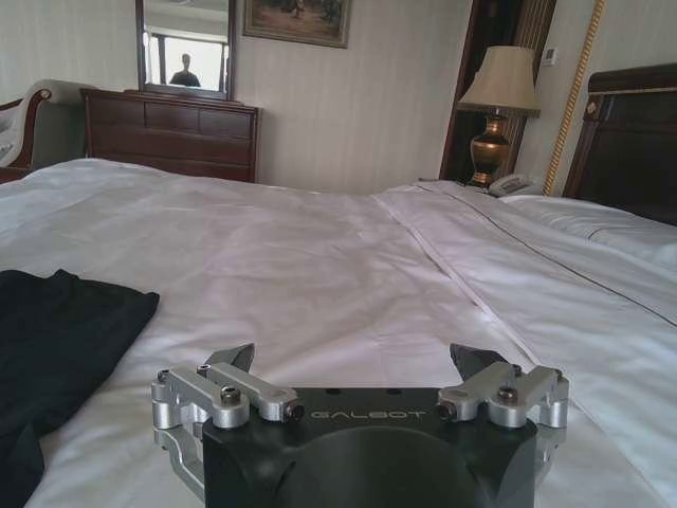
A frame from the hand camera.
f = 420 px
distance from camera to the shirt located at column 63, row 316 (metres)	0.52
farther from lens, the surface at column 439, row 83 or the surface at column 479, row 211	surface at column 439, row 83
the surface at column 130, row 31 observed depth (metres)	3.06
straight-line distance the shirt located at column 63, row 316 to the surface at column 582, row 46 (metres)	2.34
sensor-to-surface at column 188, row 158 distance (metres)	2.94
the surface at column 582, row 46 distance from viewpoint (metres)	1.94
